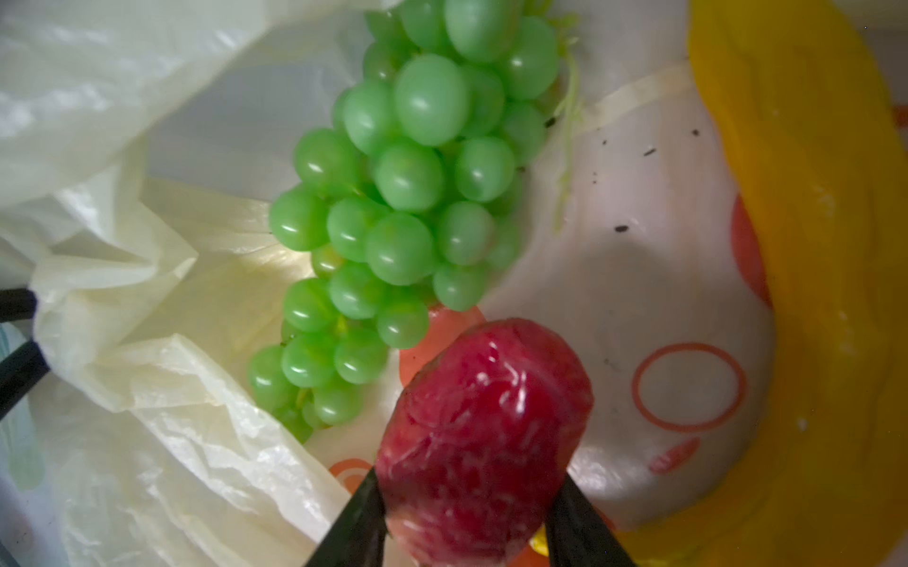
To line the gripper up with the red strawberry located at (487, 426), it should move one centimetre to the right and three centimetres up.
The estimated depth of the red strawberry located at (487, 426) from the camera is seven centimetres.
